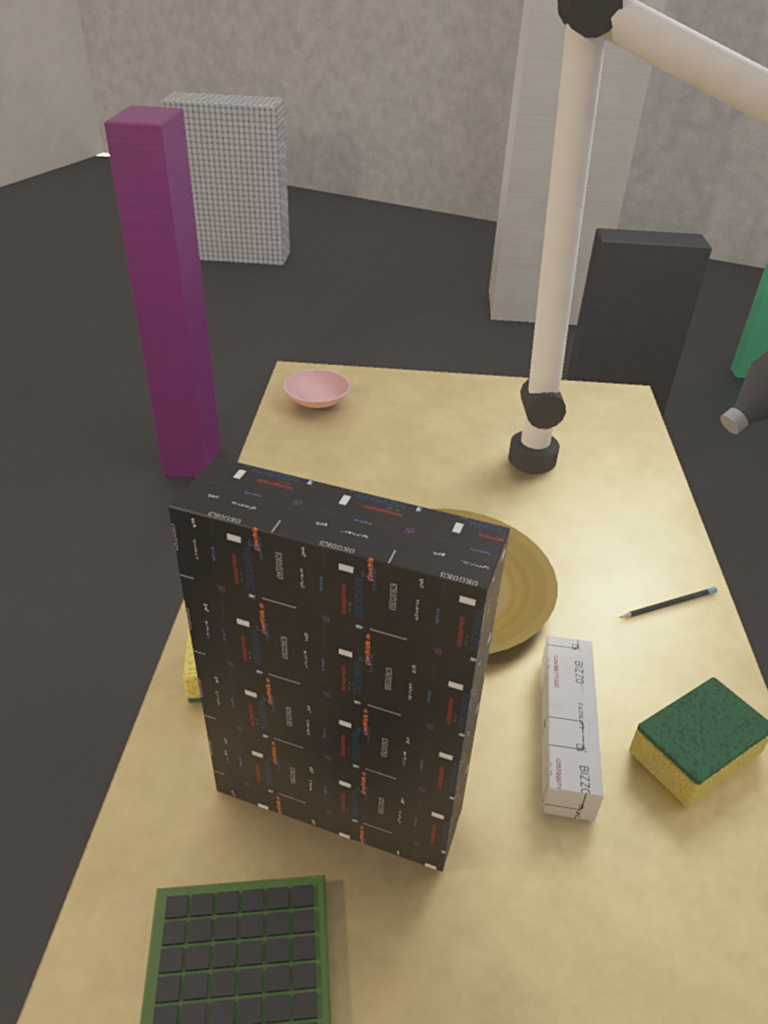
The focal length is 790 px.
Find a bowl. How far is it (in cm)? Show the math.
Location: (317, 387)
Edge pixels: (284, 388), (349, 388)
Size in pixels = 349 - 284 = 65 px
Real size ≈ 10.0 cm
Distance = focal length * real size / size in pixels = 790 * 10.0 / 65 = 121.5 cm
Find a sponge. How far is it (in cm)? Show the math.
Location: (700, 740)
Edge pixels: (652, 773), (747, 703)
Size in pixels = sqrt((747 - 652)^2 + (773 - 703)^2) = 118 px
Real size ≈ 11.4 cm
Distance = focal length * real size / size in pixels = 790 * 11.4 / 118 = 76.3 cm
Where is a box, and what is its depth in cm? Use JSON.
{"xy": [338, 650], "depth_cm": 52.0}
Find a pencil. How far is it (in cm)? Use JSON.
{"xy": [670, 602], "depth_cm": 88.6}
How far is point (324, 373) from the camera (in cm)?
124.9
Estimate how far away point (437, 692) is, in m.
0.511
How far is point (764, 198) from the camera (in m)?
3.664
